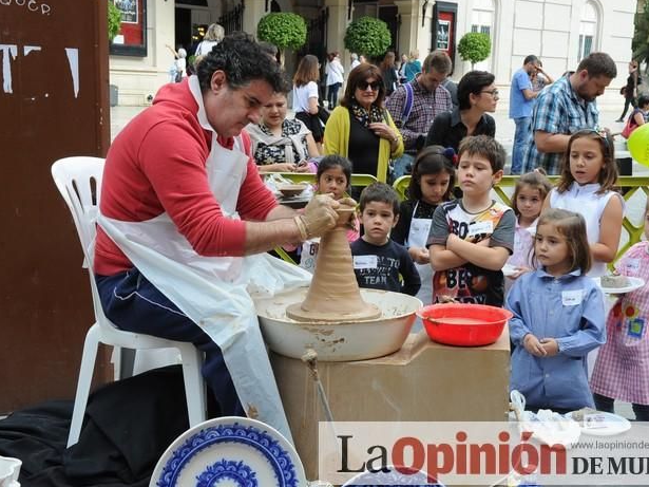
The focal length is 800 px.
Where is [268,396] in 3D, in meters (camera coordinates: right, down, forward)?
(-0.18, 0.50, 2.63)

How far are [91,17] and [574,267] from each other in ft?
8.13

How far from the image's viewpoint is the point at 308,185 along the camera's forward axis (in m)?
4.67

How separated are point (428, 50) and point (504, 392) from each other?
78.5 feet

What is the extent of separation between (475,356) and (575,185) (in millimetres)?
1881

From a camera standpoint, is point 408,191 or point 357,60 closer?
point 408,191

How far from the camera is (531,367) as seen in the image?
3223 mm

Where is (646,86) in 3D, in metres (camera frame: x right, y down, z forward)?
(14.78, -7.22, 36.55)

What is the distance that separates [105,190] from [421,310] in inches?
47.9

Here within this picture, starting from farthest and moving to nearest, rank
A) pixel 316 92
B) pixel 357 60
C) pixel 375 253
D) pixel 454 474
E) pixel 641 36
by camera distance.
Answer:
pixel 641 36 > pixel 357 60 > pixel 316 92 > pixel 375 253 > pixel 454 474

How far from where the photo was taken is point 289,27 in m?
20.4

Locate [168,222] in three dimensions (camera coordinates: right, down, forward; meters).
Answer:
(-0.55, -0.07, 2.85)

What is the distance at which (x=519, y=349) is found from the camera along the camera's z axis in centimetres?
329

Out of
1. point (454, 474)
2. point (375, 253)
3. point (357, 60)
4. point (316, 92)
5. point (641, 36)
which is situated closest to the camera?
point (454, 474)

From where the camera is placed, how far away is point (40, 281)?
3.84 metres

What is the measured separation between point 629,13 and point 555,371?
95.5 ft

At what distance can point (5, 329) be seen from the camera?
383cm

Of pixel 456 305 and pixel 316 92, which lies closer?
pixel 456 305

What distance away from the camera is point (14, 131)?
374 cm

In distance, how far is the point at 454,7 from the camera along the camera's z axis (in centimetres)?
2527

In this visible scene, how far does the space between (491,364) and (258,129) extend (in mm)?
3361

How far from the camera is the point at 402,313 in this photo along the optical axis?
9.44 feet
